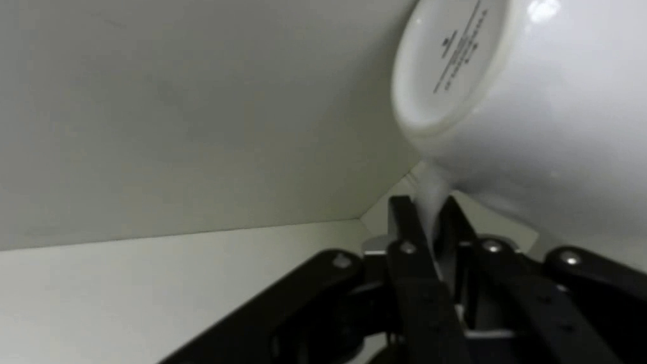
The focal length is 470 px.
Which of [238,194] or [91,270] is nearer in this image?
[91,270]

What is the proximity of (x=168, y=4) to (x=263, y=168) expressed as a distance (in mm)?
86

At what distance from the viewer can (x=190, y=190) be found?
6.39 inches

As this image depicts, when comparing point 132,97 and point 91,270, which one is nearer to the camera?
point 132,97

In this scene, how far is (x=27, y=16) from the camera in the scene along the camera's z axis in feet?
0.283

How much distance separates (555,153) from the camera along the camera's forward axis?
0.121 m

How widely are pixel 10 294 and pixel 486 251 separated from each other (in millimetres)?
127

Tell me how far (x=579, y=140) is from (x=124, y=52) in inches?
4.38

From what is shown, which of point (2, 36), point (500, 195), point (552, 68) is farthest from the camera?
point (500, 195)

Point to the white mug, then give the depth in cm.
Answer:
(567,85), 11.3 cm

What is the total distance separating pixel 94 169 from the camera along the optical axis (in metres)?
0.127

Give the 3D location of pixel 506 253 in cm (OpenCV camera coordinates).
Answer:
(4.9, 1.9, 12.5)

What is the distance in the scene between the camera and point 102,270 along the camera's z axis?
0.495ft

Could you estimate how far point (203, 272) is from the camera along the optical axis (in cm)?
17.9

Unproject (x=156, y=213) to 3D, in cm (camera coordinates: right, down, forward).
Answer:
(-5.6, 1.1, 16.1)

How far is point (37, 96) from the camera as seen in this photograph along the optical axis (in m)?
0.100

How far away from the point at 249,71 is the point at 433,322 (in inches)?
3.28

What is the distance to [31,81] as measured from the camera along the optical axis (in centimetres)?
9.7
